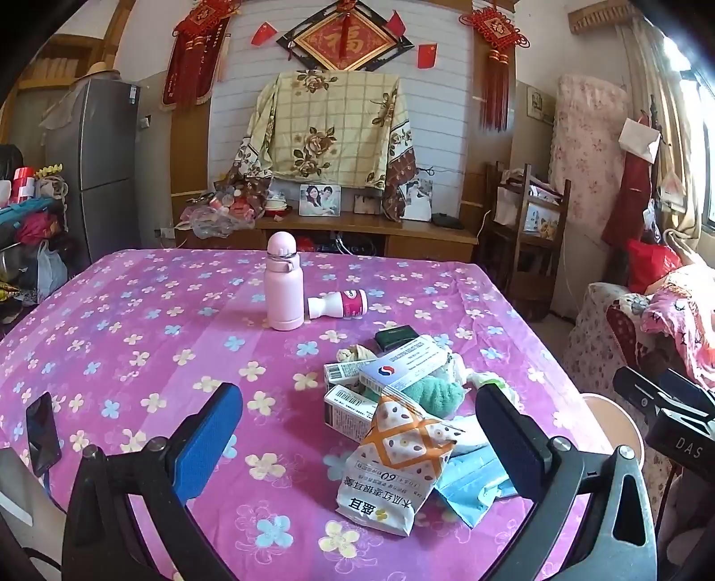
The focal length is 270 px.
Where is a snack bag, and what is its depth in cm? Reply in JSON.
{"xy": [391, 475], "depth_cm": 21.0}
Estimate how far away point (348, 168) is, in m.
1.501
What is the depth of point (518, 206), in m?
1.285
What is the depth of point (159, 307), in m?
0.502
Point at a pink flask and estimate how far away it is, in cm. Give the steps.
Position in the image: (281, 283)
Edges: (264, 281), (303, 280)
Apparent size = sqrt((303 - 264)**2 + (281 - 280)**2) = 39 px
Real size ~ 6.5 cm
Distance = focal length * real size / apparent size = 270 * 6.5 / 39 = 45.0 cm
